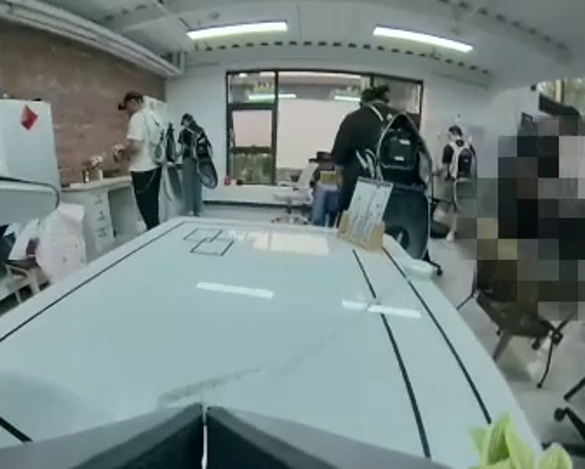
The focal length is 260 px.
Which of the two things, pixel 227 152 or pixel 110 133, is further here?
pixel 227 152

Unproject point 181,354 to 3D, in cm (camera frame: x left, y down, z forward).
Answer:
(10.2, 11.6, 22.0)

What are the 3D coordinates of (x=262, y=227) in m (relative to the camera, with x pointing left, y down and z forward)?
(0.076, -0.018, 0.677)

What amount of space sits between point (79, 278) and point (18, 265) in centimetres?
151.3

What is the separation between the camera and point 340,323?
1.042 ft

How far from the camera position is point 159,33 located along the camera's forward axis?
3.203 metres

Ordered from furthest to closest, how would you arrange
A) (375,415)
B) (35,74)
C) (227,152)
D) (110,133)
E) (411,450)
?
(227,152)
(110,133)
(35,74)
(375,415)
(411,450)

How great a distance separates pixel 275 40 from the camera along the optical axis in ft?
13.146

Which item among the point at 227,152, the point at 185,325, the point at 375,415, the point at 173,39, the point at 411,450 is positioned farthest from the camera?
the point at 227,152

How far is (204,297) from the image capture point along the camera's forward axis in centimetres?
32.9

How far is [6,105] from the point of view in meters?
1.066

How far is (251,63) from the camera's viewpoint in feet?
14.230

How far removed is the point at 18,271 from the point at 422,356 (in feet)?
7.773

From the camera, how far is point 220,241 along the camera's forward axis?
54.9 cm

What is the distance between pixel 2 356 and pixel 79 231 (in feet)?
5.400

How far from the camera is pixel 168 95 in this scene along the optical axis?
4.408 metres

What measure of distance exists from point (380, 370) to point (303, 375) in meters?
0.080

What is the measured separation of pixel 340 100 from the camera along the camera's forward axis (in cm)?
469.4

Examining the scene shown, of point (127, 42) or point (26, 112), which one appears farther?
point (127, 42)

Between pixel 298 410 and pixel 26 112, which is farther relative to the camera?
pixel 26 112

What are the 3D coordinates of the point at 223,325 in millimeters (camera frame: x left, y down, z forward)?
(74, 102, 279)

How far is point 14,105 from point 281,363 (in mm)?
2362

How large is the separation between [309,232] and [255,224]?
143mm
